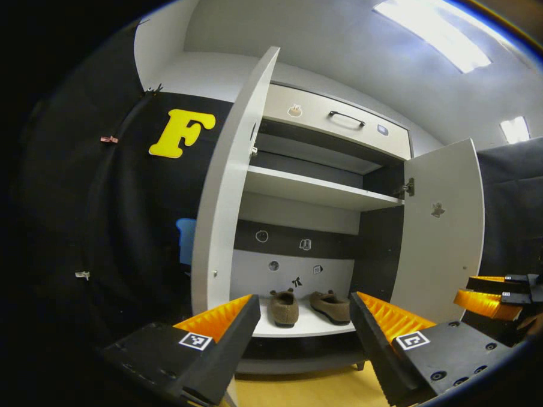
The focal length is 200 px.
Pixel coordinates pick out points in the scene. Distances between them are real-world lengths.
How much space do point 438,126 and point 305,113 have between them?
258.6 centimetres

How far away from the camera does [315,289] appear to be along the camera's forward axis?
667 millimetres

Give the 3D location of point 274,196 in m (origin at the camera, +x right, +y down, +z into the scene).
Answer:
(0.010, -0.027, 0.703)

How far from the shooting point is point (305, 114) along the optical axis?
466 millimetres

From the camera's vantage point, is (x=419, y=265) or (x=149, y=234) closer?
(x=419, y=265)

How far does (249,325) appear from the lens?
4.49 inches

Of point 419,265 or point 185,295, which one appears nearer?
point 419,265

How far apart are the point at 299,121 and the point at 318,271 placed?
59.5cm

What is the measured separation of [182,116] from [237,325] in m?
1.034

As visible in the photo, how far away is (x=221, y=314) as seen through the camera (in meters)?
0.109

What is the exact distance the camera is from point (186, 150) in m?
0.800

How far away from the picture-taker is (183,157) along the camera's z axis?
2.596 feet

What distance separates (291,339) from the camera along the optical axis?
0.571 meters

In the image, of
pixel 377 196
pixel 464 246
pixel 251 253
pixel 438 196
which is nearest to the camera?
pixel 464 246

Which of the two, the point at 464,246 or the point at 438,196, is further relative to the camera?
the point at 438,196

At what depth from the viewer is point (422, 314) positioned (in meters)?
0.287

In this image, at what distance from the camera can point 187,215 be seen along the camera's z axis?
2.482ft

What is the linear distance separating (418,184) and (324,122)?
1.095 ft

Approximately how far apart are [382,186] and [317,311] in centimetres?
55.2

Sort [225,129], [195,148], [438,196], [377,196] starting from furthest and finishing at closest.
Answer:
[195,148]
[377,196]
[438,196]
[225,129]

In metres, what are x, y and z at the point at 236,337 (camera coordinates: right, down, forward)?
(-0.026, 0.089, 0.086)

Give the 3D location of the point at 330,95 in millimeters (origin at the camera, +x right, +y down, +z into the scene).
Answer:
(170, -394, 500)

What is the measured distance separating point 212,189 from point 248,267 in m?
0.567
